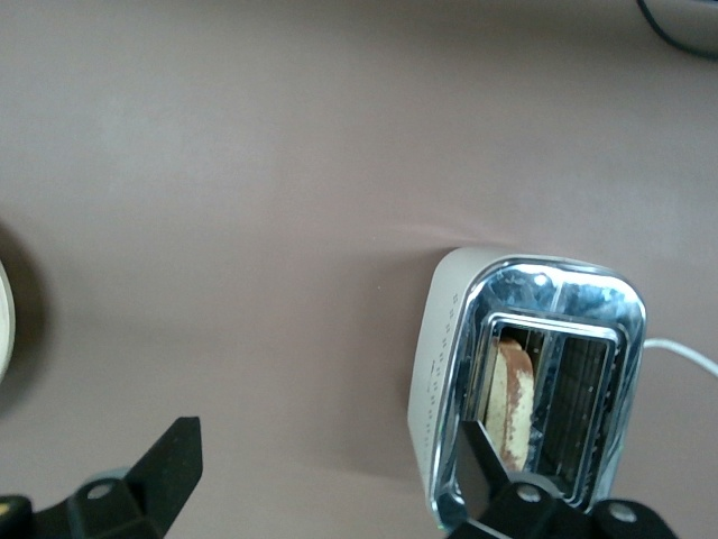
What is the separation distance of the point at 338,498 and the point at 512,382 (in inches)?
13.44

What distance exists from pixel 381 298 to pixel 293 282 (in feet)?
0.353

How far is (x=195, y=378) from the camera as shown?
0.531 meters

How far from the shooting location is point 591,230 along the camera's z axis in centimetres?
51.6

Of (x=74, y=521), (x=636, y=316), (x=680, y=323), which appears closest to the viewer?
(x=74, y=521)

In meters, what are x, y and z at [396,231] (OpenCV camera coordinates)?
(0.041, -0.047, 0.514)

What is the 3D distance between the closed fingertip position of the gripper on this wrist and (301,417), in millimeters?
398

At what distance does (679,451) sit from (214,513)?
596 millimetres

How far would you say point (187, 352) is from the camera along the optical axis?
527 millimetres

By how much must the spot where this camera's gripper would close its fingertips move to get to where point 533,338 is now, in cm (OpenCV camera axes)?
(15.3, -0.4, 19.5)

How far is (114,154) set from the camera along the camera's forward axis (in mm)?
502

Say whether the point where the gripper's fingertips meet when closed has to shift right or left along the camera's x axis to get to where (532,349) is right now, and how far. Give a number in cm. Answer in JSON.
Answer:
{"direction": "right", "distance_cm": 15.2}

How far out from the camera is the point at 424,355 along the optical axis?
1.530 ft

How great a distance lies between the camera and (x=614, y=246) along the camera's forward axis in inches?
20.39

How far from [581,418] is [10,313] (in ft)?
1.965

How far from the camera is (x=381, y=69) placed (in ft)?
1.625

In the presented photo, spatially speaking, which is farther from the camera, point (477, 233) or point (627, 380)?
point (477, 233)

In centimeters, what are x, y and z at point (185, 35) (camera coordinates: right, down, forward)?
(-20.1, -26.8, 48.9)

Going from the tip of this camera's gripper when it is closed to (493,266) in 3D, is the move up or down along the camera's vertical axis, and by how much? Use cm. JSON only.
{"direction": "up", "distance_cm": 6.4}

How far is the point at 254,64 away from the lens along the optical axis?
1.618 feet

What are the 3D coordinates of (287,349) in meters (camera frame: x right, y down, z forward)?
(-0.090, 0.095, 0.528)

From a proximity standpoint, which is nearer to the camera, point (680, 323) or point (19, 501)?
point (19, 501)

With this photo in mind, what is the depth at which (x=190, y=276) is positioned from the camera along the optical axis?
1.698 feet

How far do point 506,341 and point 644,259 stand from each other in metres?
0.290

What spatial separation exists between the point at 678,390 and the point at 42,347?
0.788 metres

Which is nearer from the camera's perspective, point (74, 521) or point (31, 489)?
point (74, 521)

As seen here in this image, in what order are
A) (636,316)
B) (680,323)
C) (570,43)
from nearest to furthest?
1. (636,316)
2. (570,43)
3. (680,323)
